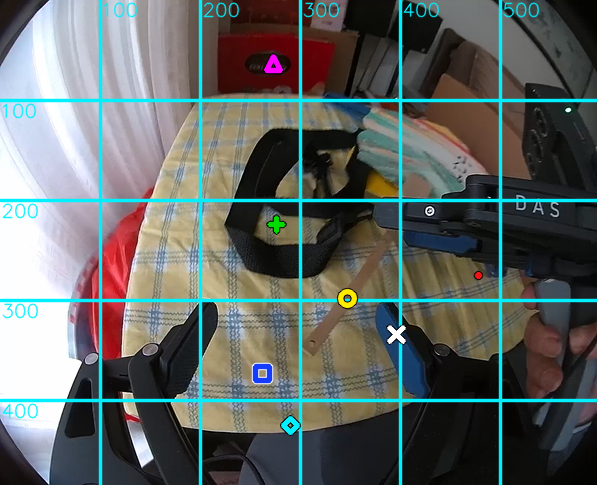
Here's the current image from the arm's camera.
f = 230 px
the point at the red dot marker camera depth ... 186 mm.
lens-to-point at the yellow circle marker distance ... 122 mm.
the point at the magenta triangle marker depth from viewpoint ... 456 mm.
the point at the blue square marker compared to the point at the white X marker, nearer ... The point at the white X marker.
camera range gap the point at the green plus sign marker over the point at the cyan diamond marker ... 76 mm.
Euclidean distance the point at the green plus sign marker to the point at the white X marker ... 128 mm.
